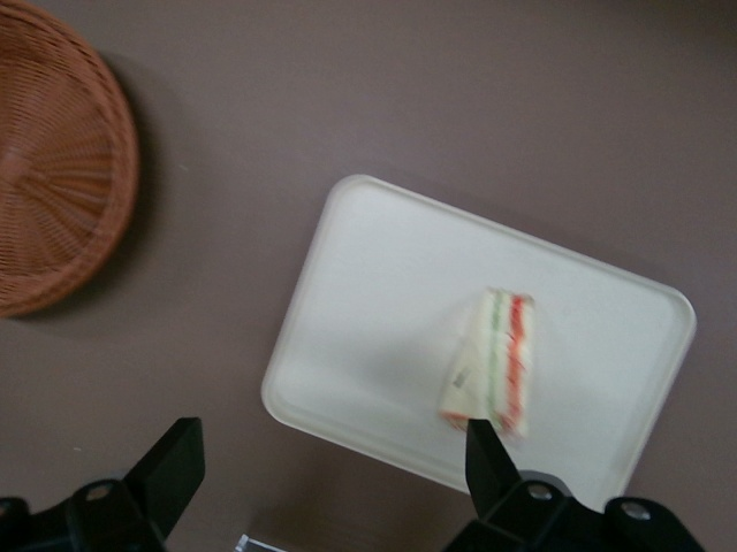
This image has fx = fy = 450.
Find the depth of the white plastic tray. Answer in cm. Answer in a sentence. The camera is 44.7cm from the white plastic tray.
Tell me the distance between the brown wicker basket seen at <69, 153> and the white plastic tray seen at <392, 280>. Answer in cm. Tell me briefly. Looks like 34.6cm.
